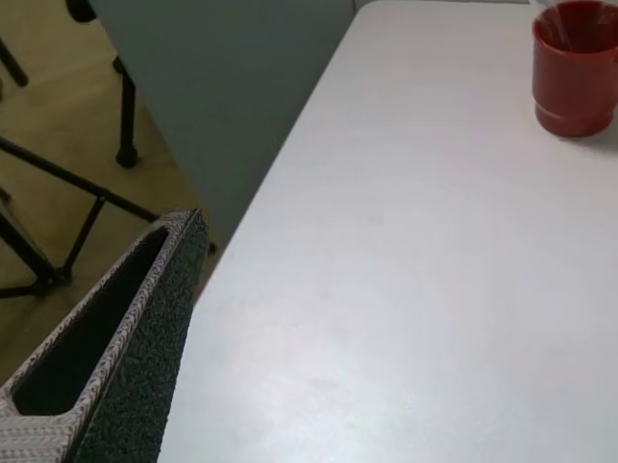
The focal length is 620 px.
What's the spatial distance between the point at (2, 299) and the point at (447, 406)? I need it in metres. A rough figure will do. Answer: approximately 1.46 m
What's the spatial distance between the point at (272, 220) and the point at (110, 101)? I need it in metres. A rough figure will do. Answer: approximately 1.92 m
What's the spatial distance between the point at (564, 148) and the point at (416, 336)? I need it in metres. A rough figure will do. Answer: approximately 0.22 m
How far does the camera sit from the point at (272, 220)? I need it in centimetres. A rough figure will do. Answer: approximately 55 cm
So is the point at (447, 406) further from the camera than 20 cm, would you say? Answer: yes
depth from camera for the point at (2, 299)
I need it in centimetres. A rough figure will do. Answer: approximately 160 cm
